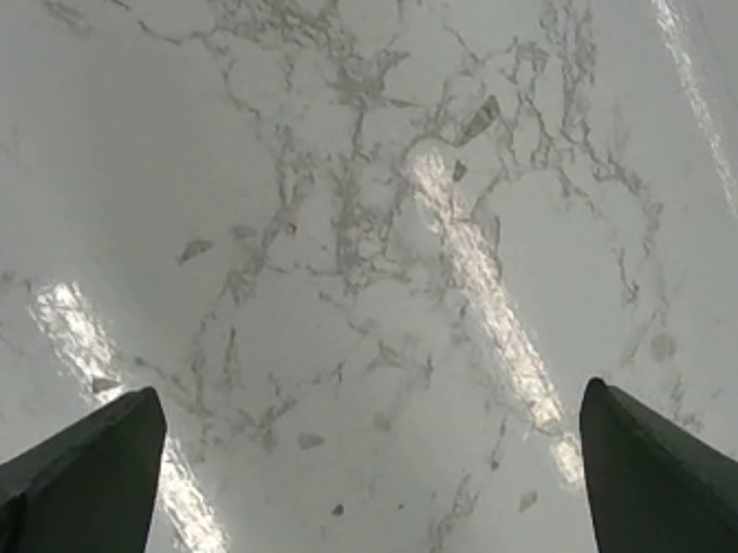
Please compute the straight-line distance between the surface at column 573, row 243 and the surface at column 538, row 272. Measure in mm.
20 millimetres
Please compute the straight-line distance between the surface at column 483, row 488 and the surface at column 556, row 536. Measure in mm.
45 millimetres
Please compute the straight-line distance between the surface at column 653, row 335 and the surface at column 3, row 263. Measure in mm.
275 millimetres
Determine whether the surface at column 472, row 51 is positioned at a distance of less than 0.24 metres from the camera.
no
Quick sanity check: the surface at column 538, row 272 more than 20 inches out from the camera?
no
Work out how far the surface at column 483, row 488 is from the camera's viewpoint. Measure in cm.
37.8 centimetres
